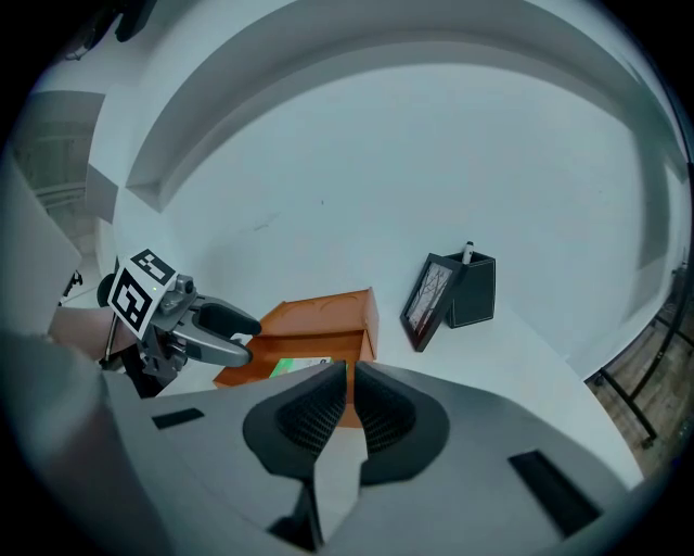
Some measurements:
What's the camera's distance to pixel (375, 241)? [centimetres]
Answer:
34.9 cm
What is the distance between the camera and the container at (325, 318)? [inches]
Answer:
12.4 in
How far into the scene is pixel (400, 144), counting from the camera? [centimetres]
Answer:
27.6 cm
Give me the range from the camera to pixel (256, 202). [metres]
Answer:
0.375 m
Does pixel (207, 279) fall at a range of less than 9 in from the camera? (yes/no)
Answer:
No
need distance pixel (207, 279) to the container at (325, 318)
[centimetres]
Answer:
52.0 cm
